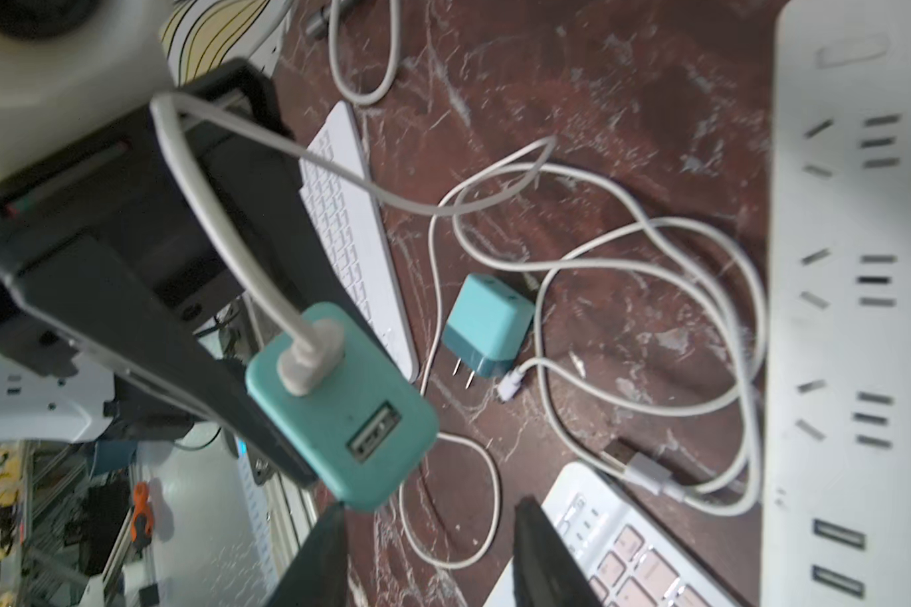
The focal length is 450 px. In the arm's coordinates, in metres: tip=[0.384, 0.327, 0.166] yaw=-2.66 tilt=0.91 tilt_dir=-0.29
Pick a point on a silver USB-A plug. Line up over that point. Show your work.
Silver USB-A plug: at (646, 467)
Where the gripper would land: (660, 416)
Offset right in the picture ~ -0.005 m
Offset up in the picture ~ -0.021 m
Picture right, in the arm's axes = (cos(yaw), sin(yaw)) = (cos(-2.66), sin(-2.66)) = (-0.886, -0.463)
Picture up, in the arm's axes = (-sin(yaw), cos(yaw)) = (0.463, -0.886)
Move = offset right * picture right + offset up * picture up = -0.005 * (-0.886, -0.463) + (-0.021) * (0.463, -0.886) = (-0.005, 0.021) m
New position = tip + move = (0.384, 0.327) + (-0.005, 0.021) = (0.379, 0.348) m
Distance to move = sqrt((-0.005)**2 + 0.021**2) = 0.022 m
Already lined up (within 0.02 m)? 0.022 >= 0.02, so no
